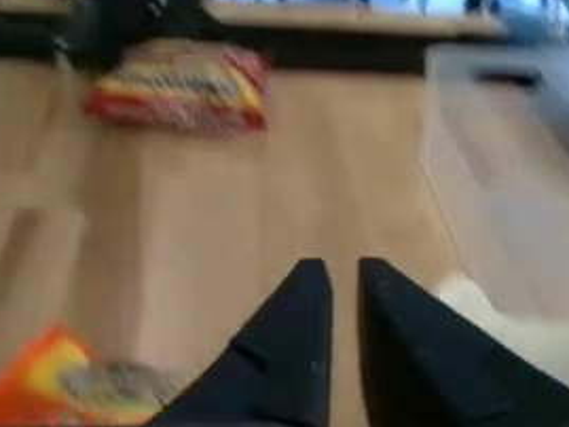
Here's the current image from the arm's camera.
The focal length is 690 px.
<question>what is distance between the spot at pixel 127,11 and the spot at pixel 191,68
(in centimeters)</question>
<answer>11.6</answer>
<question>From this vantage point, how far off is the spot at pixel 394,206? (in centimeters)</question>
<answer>47.2</answer>
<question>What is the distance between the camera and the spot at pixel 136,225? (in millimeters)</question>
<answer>433</answer>
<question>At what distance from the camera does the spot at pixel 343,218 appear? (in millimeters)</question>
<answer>456</answer>
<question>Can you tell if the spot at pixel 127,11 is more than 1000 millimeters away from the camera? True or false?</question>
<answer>false</answer>
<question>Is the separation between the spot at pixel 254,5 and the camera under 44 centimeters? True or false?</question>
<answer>false</answer>
